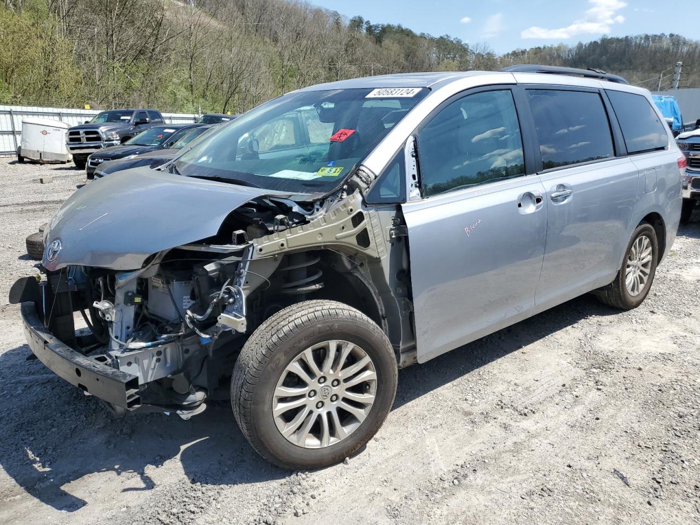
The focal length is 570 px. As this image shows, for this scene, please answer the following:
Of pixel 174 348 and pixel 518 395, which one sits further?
pixel 518 395

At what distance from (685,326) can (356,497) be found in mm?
3735

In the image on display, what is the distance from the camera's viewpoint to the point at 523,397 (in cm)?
380

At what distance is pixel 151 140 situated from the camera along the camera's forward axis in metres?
14.3

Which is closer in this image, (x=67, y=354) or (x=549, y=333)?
(x=67, y=354)

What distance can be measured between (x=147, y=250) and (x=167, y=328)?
0.53 metres

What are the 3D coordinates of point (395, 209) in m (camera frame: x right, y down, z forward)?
(0.25, -0.29, 3.12)

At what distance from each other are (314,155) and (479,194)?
3.38ft

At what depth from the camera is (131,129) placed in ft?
64.8

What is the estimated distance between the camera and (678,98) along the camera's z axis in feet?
140

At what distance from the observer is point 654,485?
9.52 ft

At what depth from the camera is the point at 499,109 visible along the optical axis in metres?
3.73

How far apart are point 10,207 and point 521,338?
10.5m

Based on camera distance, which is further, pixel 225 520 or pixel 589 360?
pixel 589 360

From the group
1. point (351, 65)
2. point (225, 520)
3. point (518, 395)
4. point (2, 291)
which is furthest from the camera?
point (351, 65)

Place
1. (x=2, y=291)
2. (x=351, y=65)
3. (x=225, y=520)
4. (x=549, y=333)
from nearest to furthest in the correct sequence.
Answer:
1. (x=225, y=520)
2. (x=549, y=333)
3. (x=2, y=291)
4. (x=351, y=65)

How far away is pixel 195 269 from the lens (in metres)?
2.89

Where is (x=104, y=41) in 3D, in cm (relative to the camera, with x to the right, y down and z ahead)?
(-1467, -1320, 3403)

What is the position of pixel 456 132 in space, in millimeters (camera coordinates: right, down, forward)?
(646, -788, 3443)

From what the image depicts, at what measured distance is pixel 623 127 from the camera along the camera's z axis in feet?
15.5

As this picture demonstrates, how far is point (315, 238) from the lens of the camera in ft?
9.32

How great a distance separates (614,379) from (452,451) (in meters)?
1.60

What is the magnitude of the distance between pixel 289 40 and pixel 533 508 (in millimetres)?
58211
